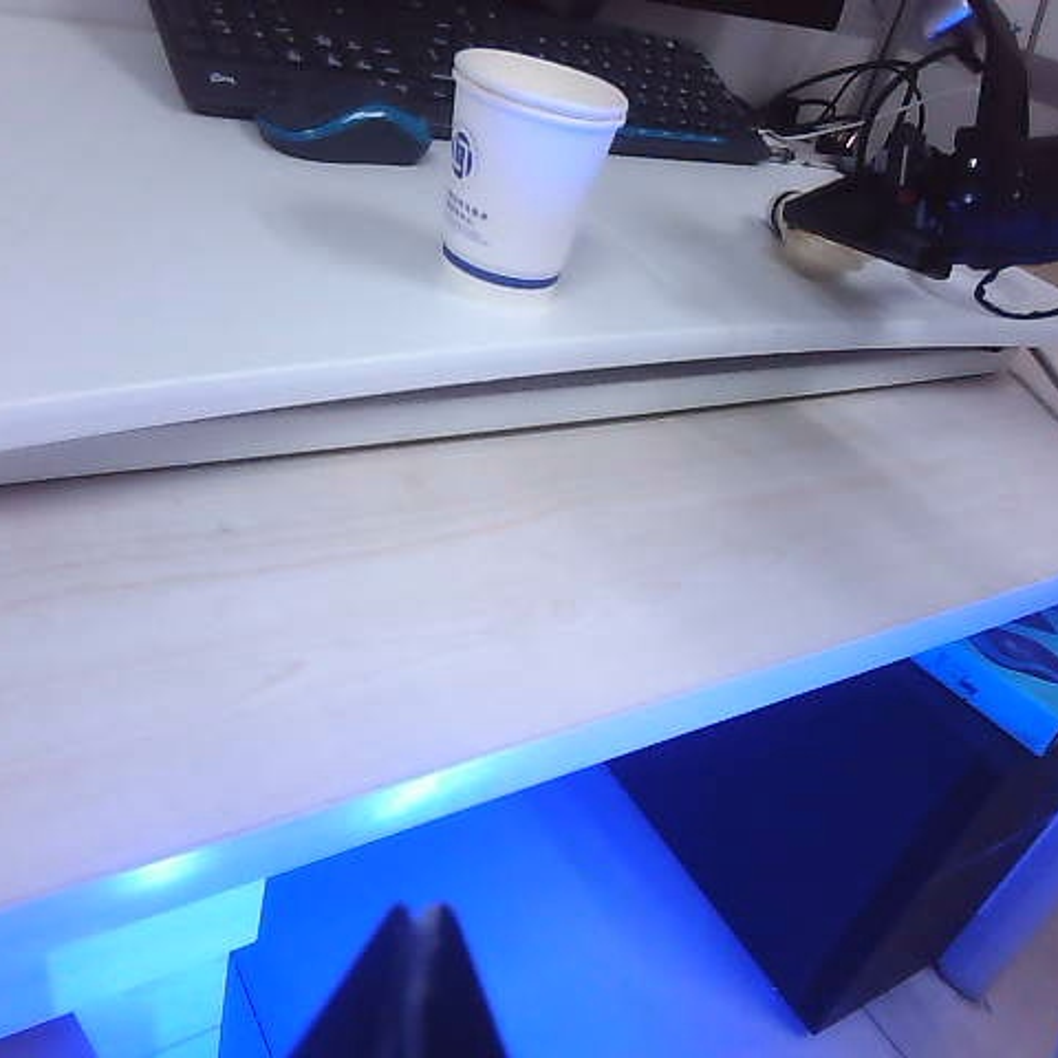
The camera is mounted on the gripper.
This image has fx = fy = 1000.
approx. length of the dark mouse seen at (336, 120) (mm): 96
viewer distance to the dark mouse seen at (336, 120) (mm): 535
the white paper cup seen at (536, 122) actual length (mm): 97
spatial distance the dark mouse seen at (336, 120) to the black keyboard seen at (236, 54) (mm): 84
